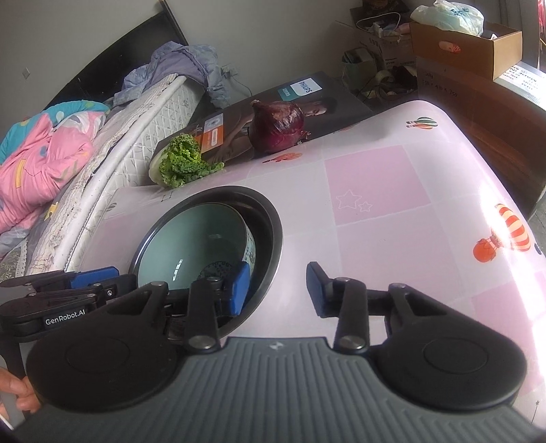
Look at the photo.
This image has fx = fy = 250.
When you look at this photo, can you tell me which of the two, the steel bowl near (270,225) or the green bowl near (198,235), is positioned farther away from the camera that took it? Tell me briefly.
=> The green bowl, by depth.
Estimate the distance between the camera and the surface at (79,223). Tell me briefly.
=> Close to 18.8 inches.
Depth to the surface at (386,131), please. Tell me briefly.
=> I'd estimate 12.3 inches.
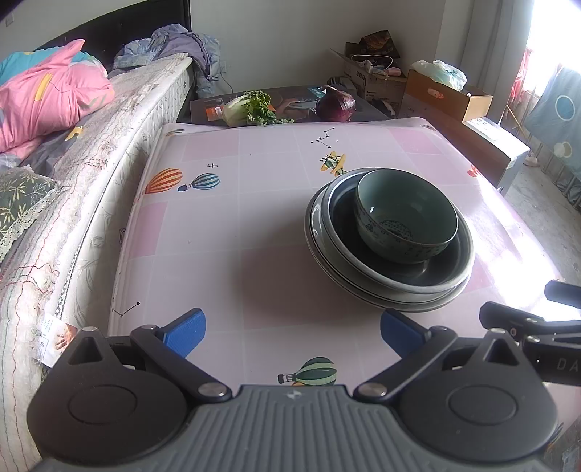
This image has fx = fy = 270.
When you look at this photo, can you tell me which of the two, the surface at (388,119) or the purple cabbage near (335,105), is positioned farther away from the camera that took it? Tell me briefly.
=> The surface at (388,119), by depth.
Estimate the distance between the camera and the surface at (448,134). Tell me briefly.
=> Close to 35.4 inches.
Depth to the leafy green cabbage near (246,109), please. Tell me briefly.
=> I'd estimate 21.5 inches.
